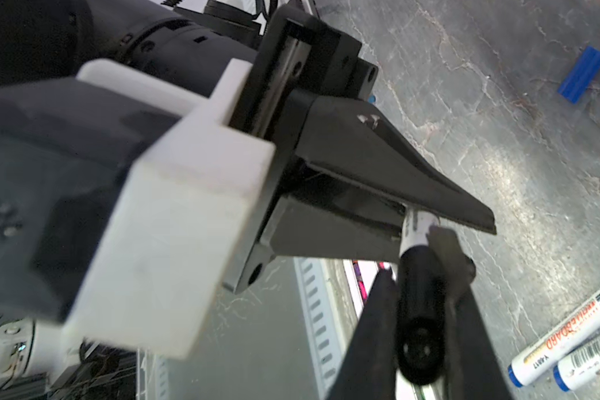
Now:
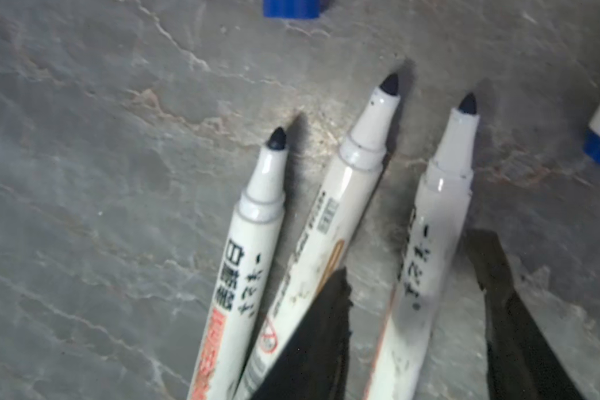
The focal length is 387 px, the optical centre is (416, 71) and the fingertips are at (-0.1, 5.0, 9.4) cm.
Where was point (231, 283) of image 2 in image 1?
out of view
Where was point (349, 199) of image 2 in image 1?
out of view
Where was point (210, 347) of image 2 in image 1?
[580, 318]
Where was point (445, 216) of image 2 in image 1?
out of view
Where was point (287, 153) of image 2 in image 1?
out of view
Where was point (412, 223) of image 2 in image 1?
out of view
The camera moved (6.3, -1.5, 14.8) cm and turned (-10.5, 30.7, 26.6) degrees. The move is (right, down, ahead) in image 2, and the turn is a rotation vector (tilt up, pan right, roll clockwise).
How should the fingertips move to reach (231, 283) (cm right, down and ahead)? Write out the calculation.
Same point in image 1: out of view, so can't triangulate
Depth ≈ 10.8 cm
Right of the camera ≈ -5.2 cm
Down from the camera ≈ 5.6 cm
From the fingertips = (right, down, depth) − fingertips = (-5.2, 5.6, 10.8) − (-0.1, 5.0, 9.4) = (-5.1, 0.6, 1.4) cm
Between the fingers? no
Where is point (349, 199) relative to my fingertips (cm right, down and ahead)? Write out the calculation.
Same point in image 1: out of view, so can't triangulate
Depth ≈ 9.9 cm
Right of the camera ≈ -1.7 cm
Down from the camera ≈ 3.1 cm
From the fingertips = (right, down, depth) − fingertips = (-1.7, 3.1, 9.9) − (-0.1, 5.0, 9.4) = (-1.6, -1.9, 0.5) cm
Between the fingers? maybe
